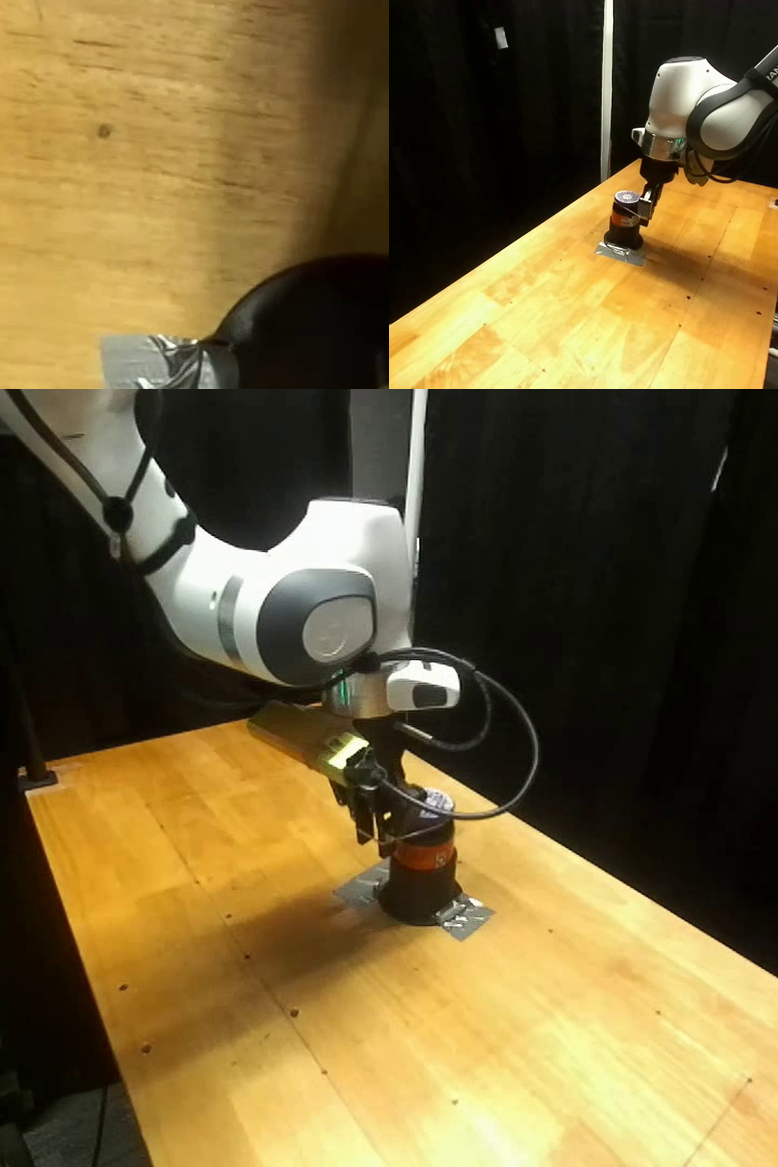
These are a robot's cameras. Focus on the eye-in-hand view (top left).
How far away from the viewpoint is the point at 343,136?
9.53 inches

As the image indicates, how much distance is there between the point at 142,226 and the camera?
261mm

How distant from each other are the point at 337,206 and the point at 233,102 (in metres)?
0.04

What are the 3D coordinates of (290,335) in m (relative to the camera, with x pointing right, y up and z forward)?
(0.027, -0.040, 0.238)

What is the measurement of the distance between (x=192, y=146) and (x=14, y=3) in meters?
0.06

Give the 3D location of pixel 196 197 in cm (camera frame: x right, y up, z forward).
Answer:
(0.1, -0.1, 25.6)

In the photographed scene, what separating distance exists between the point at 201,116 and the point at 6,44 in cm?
5.6

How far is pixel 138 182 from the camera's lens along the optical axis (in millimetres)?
257

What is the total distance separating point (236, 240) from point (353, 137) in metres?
0.05

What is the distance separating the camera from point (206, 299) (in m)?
0.27

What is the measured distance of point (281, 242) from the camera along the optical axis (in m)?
0.26

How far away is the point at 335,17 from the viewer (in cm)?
23.3

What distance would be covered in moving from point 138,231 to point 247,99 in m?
0.05

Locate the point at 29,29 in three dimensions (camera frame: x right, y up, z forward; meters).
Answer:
(-0.043, 0.044, 0.248)

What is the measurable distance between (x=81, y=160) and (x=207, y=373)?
3.02 inches

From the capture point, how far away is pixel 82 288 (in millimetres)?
271

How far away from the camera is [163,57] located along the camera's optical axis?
24.4cm

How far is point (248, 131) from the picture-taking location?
247mm
